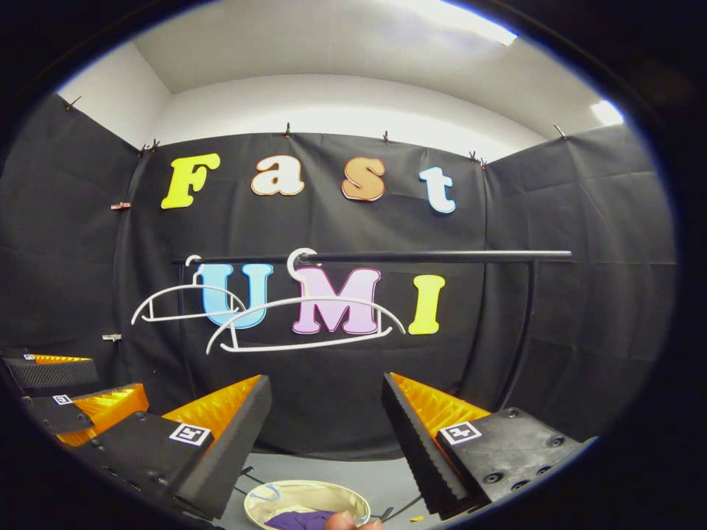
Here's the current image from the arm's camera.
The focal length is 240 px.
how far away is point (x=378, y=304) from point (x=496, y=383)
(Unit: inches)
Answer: Approximately 29.9 in.
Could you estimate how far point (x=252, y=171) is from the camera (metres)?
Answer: I'd estimate 0.896 m.
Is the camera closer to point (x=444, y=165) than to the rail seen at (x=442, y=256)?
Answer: no
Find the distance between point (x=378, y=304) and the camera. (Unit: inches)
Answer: Its depth is about 37.2 in.
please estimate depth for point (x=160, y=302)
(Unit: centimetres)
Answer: I'd estimate 79.0 cm.
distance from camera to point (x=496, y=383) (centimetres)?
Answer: The depth is 85.8 cm.
